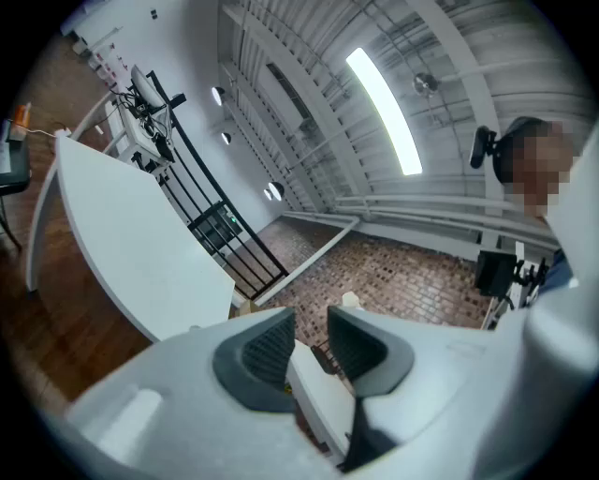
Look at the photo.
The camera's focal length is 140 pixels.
Q: depth of pixel x=308, y=262
Use feet. Roughly is fine.
A: Roughly 7 ft
Q: Find the real distance, not the image one, between pixel x=419, y=308 and pixel x=370, y=260. Use feet. Roughly is fine.
A: Roughly 3 ft
Q: Is it pixel x=285, y=297 or pixel x=370, y=260 that's farther from the camera?
A: Pixel x=285, y=297
Q: Which sits in front relative to the camera, pixel x=325, y=247 or pixel x=419, y=308?
A: Pixel x=419, y=308
Q: Tell me the distance from the viewpoint to pixel x=290, y=259. Use feet. Roughly is fine.
A: Roughly 9 ft
Q: Estimate the camera's range to pixel x=350, y=252. Use feet. Roughly is fine.
A: Roughly 6 ft
